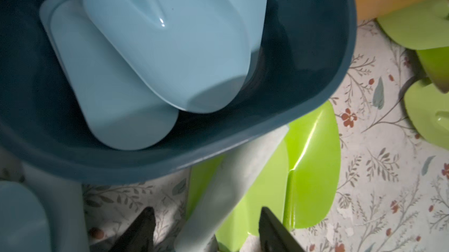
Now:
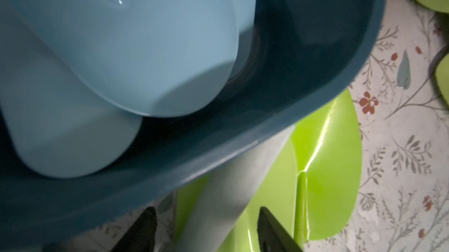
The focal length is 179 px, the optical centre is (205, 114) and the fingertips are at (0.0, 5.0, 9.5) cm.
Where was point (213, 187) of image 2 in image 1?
[223, 172]
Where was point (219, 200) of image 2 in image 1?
[227, 183]
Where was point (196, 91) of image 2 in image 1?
[217, 95]
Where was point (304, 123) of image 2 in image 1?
[295, 128]
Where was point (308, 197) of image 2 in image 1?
[296, 191]
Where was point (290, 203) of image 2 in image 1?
[281, 196]
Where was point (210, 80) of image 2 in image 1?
[228, 88]
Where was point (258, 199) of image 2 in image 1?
[256, 189]
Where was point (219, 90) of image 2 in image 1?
[234, 95]
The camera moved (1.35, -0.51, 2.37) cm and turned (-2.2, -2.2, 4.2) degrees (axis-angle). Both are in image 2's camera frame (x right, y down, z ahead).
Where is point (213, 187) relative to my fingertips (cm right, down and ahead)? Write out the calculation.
In image 1: (223, 172)
Lens distortion: small
Corrected for the turn = (223, 172) rotated by (2.2, 2.2, -4.2) degrees = (234, 163)
Disparity in y = 163 − 187 = -24 px
Pixels from centre = 163 − 114 = 49 px
Depth = (focal length × move down − pixels from centre × move ahead) / disparity = (179 × (-0.51) − 49 × 2.37) / (-24) = (-91.29 − 116.13) / (-24) = -207.42 / (-24) = 8.6 cm
Right of the camera ≈ 0.4 cm
Down from the camera ≈ 3.3 cm
From the fingertips = (right, down, depth) − fingertips = (0.4, 3.3, 8.6) − (0.0, 5.0, 9.5) = (0.4, -1.7, -0.9) cm
Between the fingers? no
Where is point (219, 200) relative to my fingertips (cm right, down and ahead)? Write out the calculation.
In image 1: (227, 183)
Lens distortion: small
Corrected for the turn = (227, 183) rotated by (2.2, 2.2, -4.2) degrees = (238, 174)
Disparity in y = 174 − 200 = -26 px
Pixels from centre = 174 − 114 = 60 px
Depth = (focal length × move down − pixels from centre × move ahead) / disparity = (179 × (-0.51) − 60 × 2.37) / (-26) = (-91.29 − 142.2) / (-26) = -233.49 / (-26) = 9.0 cm
Right of the camera ≈ 0.7 cm
Down from the camera ≈ 4.0 cm
From the fingertips = (right, down, depth) − fingertips = (0.7, 4.0, 9.0) − (0.0, 5.0, 9.5) = (0.7, -1.0, -0.5) cm
Between the fingers? maybe
